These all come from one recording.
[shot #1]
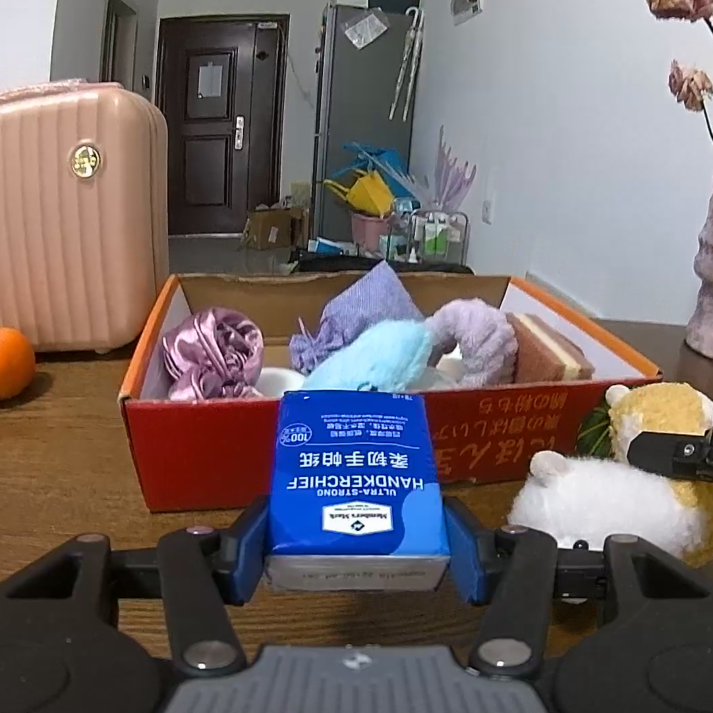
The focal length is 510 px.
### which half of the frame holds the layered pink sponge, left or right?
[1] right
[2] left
[1] right

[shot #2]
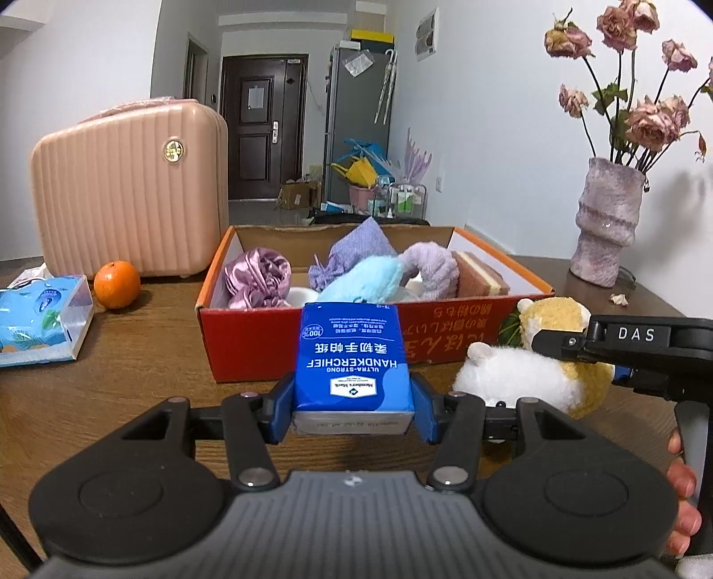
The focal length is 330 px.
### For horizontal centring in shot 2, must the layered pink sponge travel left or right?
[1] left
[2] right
[1] left

